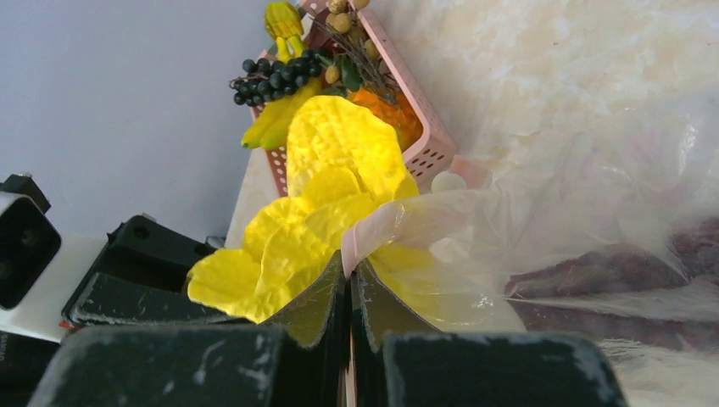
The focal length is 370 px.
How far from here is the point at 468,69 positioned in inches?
15.78

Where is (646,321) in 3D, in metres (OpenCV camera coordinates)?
(0.229, 0.092, 0.289)

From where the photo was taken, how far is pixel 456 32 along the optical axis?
41.6 centimetres

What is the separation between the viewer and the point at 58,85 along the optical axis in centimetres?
49.6

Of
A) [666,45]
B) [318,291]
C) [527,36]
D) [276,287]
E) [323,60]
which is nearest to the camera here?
[318,291]

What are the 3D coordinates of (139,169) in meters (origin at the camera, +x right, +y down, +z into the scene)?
(-0.363, -0.061, 0.599)

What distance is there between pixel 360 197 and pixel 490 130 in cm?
26.3

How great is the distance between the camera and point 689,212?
27.9 centimetres

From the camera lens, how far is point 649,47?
0.297m

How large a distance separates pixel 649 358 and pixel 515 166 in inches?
7.49

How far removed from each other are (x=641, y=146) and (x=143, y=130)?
0.651 metres

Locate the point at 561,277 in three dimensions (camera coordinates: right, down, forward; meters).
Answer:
(0.176, 0.062, 0.316)

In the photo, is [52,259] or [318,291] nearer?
[318,291]

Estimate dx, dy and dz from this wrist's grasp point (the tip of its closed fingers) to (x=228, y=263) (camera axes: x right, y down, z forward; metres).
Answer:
(-0.062, 0.008, 0.036)

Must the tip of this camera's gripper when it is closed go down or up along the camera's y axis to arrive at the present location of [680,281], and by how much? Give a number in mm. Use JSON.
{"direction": "down", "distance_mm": 38}

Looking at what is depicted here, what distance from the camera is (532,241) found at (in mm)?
333

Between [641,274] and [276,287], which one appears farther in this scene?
[641,274]

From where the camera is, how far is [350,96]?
38.9cm

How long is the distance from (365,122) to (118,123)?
0.543m

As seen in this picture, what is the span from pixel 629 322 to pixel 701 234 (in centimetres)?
8.6

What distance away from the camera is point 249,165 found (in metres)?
0.660

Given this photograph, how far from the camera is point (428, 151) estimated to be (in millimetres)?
344

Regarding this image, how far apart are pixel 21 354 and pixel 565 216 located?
1.305 feet

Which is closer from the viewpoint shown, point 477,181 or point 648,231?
point 648,231

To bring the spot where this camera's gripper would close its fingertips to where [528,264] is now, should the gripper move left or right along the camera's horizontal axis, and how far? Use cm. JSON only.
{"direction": "right", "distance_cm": 15.4}

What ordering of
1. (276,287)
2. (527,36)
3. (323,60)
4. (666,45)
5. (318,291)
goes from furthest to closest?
(323,60) > (527,36) > (666,45) > (276,287) > (318,291)

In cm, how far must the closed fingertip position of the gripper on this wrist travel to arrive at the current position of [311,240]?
2.0
